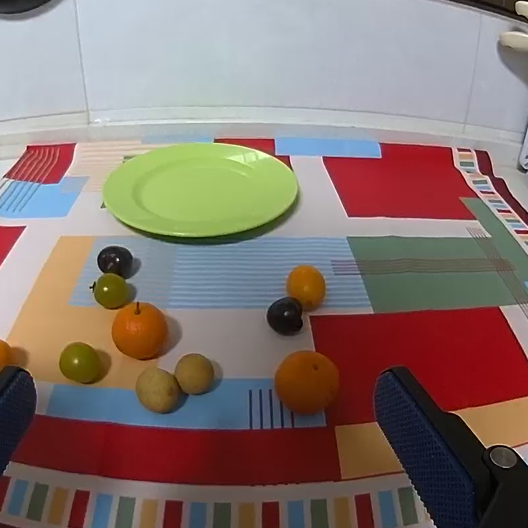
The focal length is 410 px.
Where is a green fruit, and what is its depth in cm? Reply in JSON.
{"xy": [78, 363], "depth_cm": 25.4}
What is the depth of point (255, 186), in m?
0.467
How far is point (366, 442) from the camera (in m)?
0.218
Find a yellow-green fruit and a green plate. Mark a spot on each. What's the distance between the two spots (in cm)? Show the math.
Yellow-green fruit: at (193, 372), depth: about 24.8 cm
Green plate: at (204, 188), depth: about 47.1 cm
Difference in the image plane: about 14.5 cm
Depth difference = 47.1 - 24.8 = 22.3 cm
Distance = sqrt(difference in the image plane^2 + depth difference^2) = sqrt(14.5^2 + 22.3^2) = 26.6 cm
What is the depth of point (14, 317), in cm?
31.5
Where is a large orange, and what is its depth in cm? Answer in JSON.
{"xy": [308, 378], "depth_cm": 22.6}
